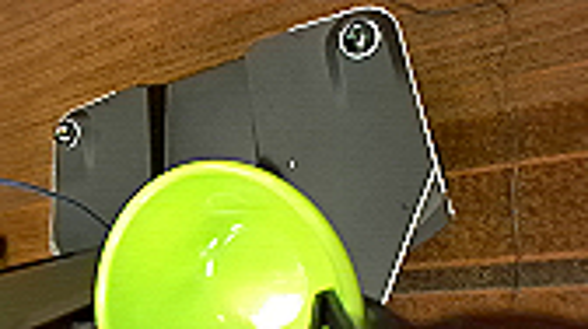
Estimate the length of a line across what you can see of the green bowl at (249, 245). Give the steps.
True size ≈ 10.1 cm
Edges: (106, 245), (341, 245)
Apparent size = 341 − 106 = 235 px
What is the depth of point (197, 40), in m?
0.773
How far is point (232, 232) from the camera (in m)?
0.162
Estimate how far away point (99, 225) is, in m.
0.547
